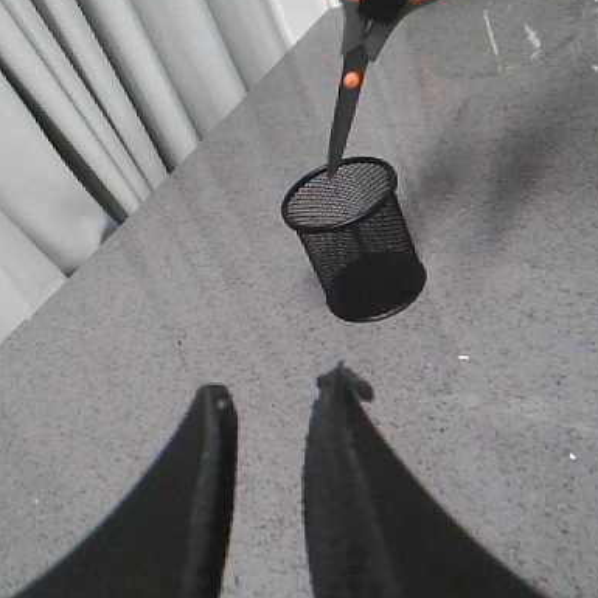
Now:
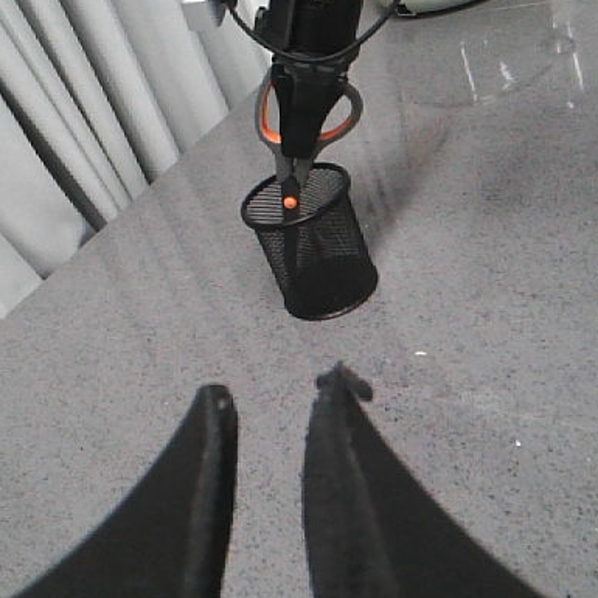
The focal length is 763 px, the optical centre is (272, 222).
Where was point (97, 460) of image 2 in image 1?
[134, 472]
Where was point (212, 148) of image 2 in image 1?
[231, 133]
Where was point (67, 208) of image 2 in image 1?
[87, 202]
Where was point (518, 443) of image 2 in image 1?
[572, 456]
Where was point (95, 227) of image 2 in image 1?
[117, 220]
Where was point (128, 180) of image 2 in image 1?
[147, 171]
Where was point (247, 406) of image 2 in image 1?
[285, 414]
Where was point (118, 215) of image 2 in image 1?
[140, 206]
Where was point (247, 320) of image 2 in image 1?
[279, 321]
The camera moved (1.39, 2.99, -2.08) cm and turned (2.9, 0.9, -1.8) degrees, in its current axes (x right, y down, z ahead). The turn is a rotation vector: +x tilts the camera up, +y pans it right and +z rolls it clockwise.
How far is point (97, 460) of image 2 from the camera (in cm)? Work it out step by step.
Same point in image 1: (134, 472)
Lens distortion: small
With the camera's turn undone = (134, 472) rotated by (-2.9, -0.9, 1.8) degrees = (110, 512)
Disparity in y = 512 − 460 = 52 px
Pixels from centre = 512 − 222 = 290 px
Depth = (focal length × move down − pixels from centre × move ahead) / disparity = (763 × 2.99 − 290 × (-2.08)) / 52 = (2281.37 − (-603.2)) / 52 = 2884.57 / 52 = 55.5 cm
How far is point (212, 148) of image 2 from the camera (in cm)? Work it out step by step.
Same point in image 1: (231, 133)
Lens distortion: small
With the camera's turn undone = (231, 133) rotated by (-2.9, -0.9, 1.8) degrees = (221, 170)
Disparity in y = 170 − 148 = 22 px
Pixels from centre = 170 − 222 = -52 px
Depth = (focal length × move down − pixels from centre × move ahead) / disparity = (763 × 2.99 − (-52) × (-2.08)) / 22 = (2281.37 − 108.16) / 22 = 2173.21 / 22 = 98.8 cm
